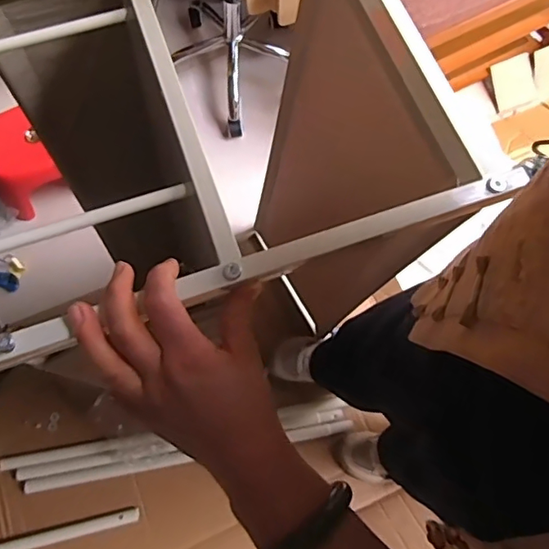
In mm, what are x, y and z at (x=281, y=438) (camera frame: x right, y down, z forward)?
(3, 98, 340)

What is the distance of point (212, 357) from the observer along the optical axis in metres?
0.328

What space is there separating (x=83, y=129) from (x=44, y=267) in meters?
0.894

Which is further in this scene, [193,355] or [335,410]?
[335,410]

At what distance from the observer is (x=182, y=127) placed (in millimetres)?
379

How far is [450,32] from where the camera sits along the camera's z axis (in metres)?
1.077

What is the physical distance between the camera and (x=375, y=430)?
4.209 feet

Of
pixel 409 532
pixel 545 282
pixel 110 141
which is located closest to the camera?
pixel 545 282

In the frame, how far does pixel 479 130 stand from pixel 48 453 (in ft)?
4.521

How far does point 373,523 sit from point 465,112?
1.063 meters

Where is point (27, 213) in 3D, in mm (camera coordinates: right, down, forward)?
(-678, -170, 1385)

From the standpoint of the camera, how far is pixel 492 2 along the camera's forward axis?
3.499 ft

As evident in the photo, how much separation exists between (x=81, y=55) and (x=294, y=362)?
0.873 metres

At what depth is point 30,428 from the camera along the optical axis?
1270mm

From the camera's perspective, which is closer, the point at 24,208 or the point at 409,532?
the point at 409,532

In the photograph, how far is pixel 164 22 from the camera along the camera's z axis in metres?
1.516

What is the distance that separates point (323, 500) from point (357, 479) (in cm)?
96.0

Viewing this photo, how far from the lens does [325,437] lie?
1275 millimetres

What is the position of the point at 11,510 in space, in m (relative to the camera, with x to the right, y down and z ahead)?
(-0.580, 0.506, 1.209)

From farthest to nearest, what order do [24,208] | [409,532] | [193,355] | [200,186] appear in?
[24,208] > [409,532] > [200,186] > [193,355]

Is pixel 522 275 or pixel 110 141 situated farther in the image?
pixel 110 141

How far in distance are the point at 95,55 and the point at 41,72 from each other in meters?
0.064

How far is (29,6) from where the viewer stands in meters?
0.455
